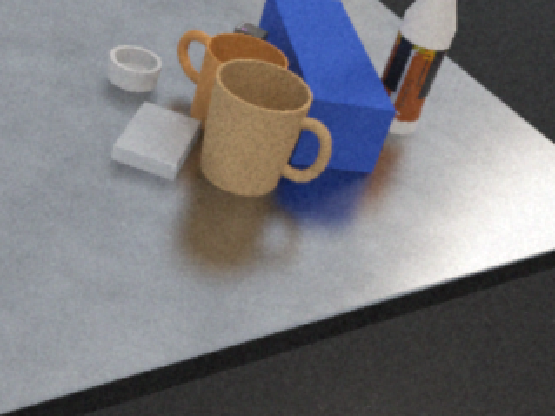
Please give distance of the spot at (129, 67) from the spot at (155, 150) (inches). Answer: 5.9 inches.
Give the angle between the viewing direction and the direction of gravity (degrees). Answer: 55 degrees.
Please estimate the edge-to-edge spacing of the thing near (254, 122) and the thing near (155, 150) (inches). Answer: 0.4 inches.
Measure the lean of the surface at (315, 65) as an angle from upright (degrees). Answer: 90 degrees.
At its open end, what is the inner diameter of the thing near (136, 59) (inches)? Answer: 1.6 inches.
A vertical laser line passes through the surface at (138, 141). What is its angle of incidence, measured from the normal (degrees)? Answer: 1 degree.
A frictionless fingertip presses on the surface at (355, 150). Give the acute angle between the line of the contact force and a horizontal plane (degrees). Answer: 0 degrees.
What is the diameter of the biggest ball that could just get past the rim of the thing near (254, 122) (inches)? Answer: 3.0 inches.
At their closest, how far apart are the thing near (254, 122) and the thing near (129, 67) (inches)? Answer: 3.7 inches.
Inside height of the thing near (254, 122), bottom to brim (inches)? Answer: 3.1 inches.
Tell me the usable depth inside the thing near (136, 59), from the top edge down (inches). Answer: 0.6 inches.
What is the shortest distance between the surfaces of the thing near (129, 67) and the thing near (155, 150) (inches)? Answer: 1.5 inches.
